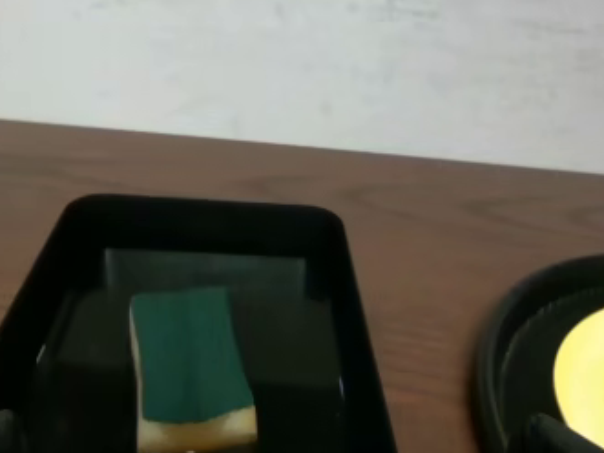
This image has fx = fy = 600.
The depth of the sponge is 27.8 cm.
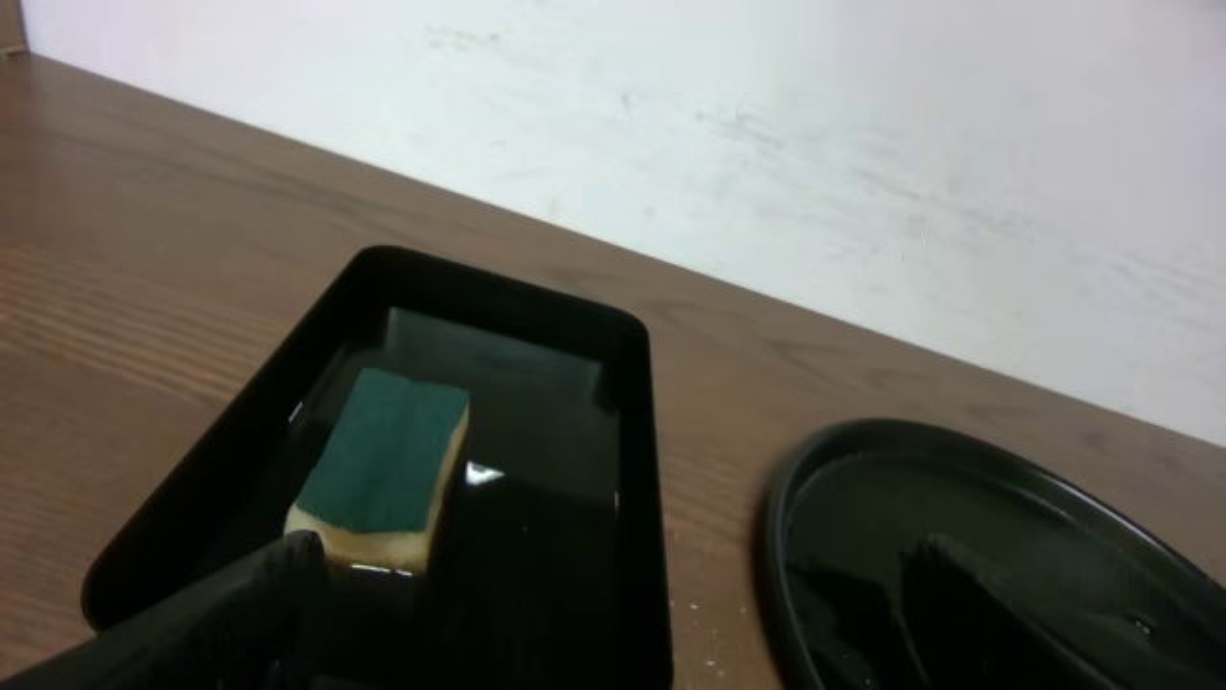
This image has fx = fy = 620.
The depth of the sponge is 25.3 cm.
